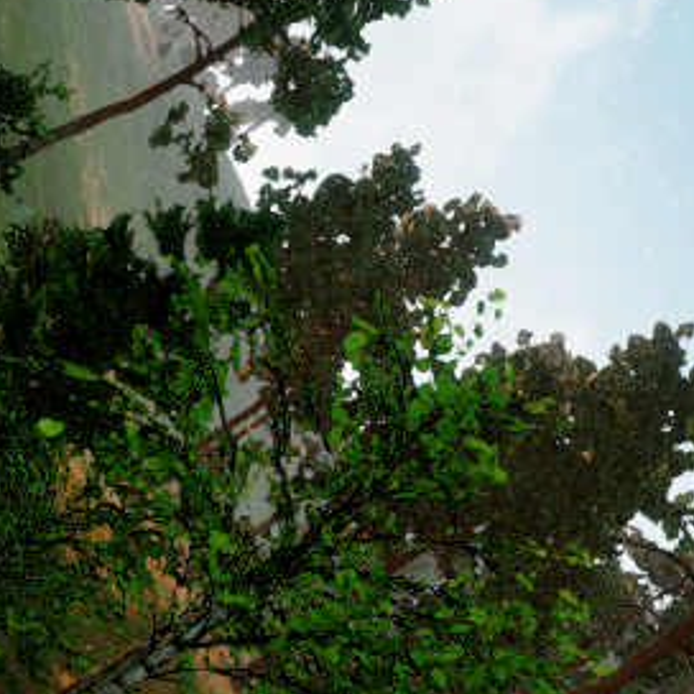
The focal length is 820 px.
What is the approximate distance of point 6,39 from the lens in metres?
62.7

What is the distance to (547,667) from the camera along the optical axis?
15066 millimetres

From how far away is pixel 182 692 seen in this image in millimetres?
34213

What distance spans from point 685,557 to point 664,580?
484cm

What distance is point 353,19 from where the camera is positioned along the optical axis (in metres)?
39.7

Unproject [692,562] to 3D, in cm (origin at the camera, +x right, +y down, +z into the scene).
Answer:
(2713, 1732, 6316)

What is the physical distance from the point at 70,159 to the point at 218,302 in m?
59.0

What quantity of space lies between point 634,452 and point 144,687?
107 feet

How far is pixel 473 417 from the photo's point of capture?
16.1 metres

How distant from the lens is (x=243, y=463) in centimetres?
2771

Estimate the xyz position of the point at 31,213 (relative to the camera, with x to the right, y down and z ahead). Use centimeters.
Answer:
(-2079, -808, 5611)

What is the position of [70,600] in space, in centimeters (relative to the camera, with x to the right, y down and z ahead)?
(-551, 506, 1526)

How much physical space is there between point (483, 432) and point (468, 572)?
27.6 m

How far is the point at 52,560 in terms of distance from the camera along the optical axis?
1126 inches

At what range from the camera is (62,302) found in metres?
24.2

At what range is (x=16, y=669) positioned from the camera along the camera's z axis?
2266cm
